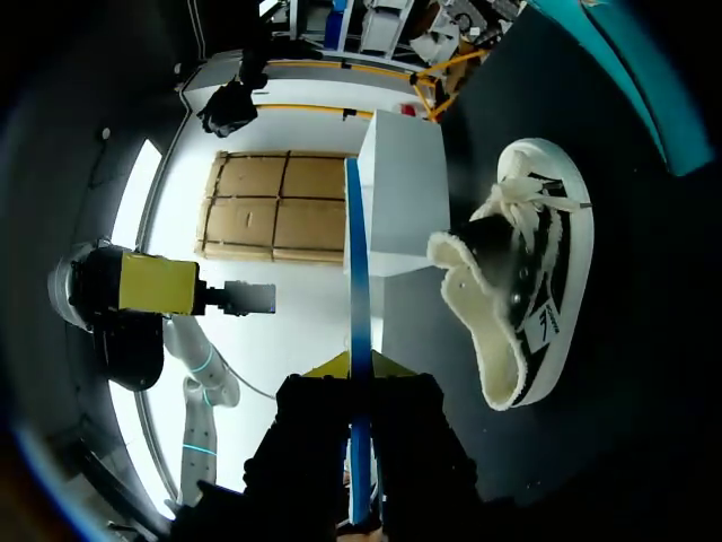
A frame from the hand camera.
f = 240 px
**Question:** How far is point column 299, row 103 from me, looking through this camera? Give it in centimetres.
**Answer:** Looks like 177 cm.

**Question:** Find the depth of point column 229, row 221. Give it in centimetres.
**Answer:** 142 cm.

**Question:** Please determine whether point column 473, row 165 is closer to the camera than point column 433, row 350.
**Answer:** Yep.

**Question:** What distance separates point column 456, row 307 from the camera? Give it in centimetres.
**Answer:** The camera is 20 cm from point column 456, row 307.

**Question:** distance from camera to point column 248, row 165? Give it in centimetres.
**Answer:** That's 149 cm.

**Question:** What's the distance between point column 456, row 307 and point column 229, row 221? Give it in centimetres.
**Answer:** Around 159 cm.

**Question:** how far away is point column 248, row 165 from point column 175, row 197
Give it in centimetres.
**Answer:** About 75 cm apart.

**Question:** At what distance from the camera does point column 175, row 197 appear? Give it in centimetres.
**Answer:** Close to 148 cm.

